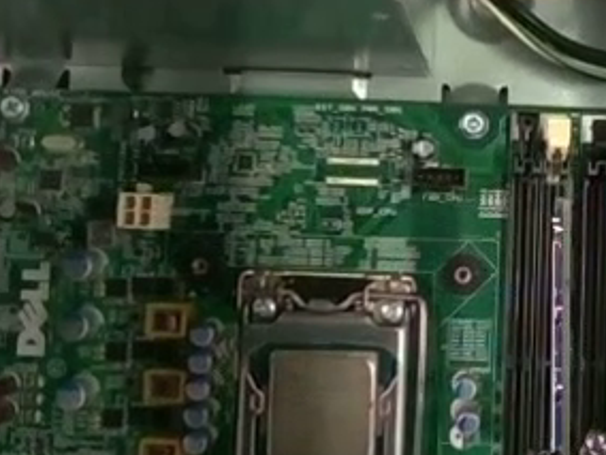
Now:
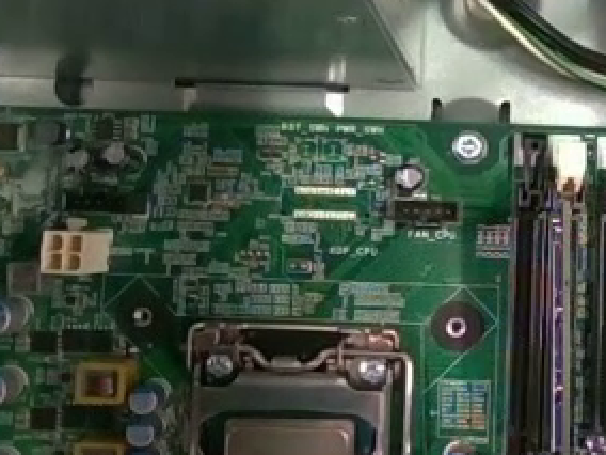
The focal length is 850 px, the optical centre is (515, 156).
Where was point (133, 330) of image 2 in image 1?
[191, 277]
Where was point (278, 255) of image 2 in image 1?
[313, 215]
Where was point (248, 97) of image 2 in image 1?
[286, 82]
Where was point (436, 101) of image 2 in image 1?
[445, 86]
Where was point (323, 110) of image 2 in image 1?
[350, 93]
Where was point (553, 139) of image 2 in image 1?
[544, 117]
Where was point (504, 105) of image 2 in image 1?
[503, 89]
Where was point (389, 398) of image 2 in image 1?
[407, 334]
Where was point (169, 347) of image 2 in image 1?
[222, 291]
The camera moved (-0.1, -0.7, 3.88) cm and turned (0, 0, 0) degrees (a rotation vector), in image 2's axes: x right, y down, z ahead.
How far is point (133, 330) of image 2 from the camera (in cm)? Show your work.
In image 1: (191, 277)
Lens distortion: small
With the camera's turn undone = (191, 277) rotated by (0, 0, 0) degrees = (191, 277)
Parallax in x = 191 - 133 = 58 px
Pixels from centre = 191 - 515 = -324 px
Depth = (focal length * move right - pixels from centre * move ahead) / parallax = (850 * (-0.1) - (-324) * 3.88) / 58 = (-85 - (-1257.12)) / 58 = 1172.12 / 58 = 20.2 cm
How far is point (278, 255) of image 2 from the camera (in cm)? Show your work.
In image 1: (313, 215)
Lens distortion: small
With the camera's turn undone = (313, 215) rotated by (0, 0, 0) degrees = (313, 215)
Parallax in y = 215 - 255 = -40 px
Pixels from centre = 215 - 156 = 59 px
Depth = (focal length * move down - pixels from centre * move ahead) / parallax = (850 * (-0.7) - 59 * 3.88) / (-40) = (-595 - 228.92) / (-40) = -823.92 / (-40) = 20.6 cm
